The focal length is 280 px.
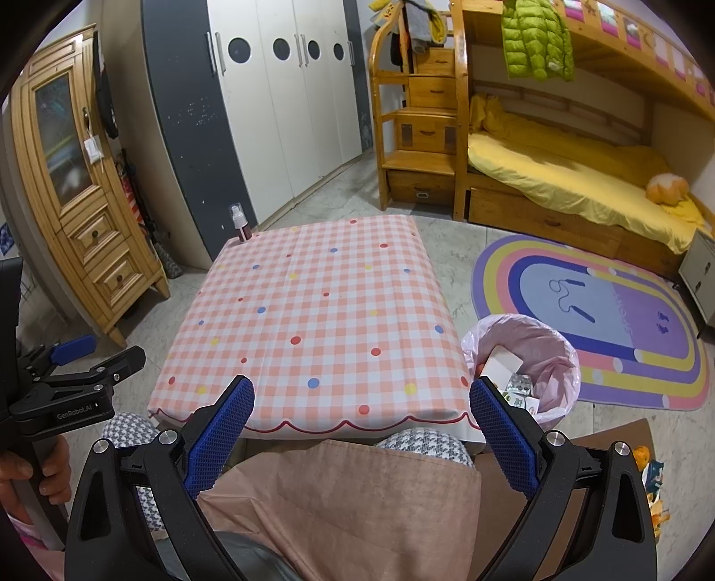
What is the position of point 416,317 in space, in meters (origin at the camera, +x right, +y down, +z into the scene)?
(0.080, 0.020, 0.393)

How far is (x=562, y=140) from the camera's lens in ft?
4.937

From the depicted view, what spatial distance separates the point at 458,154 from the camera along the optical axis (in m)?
1.173

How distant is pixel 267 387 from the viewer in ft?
1.089

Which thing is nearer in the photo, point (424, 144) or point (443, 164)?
point (443, 164)

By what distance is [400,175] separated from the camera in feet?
4.856

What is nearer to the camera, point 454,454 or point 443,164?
point 454,454

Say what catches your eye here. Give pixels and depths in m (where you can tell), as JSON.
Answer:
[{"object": "rainbow rug", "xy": [603, 313]}, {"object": "pink bag", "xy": [536, 357], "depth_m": 0.561}, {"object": "pink checked cloth", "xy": [313, 322], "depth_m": 0.407}, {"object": "small spray bottle", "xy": [239, 222], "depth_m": 0.589}]

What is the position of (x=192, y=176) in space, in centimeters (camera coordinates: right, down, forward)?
(-77.4, -58.6, 99.2)

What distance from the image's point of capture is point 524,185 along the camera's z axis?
1082mm

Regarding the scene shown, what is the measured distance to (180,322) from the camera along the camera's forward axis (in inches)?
42.96

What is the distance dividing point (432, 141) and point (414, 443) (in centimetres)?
171.7

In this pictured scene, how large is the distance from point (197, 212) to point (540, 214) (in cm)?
170.8

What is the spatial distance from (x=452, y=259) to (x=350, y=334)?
0.932 metres

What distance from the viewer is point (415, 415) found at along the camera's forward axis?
289mm

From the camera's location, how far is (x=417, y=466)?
0.212 metres

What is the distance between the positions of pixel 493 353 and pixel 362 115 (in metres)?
2.580

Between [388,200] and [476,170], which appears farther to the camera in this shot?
[388,200]
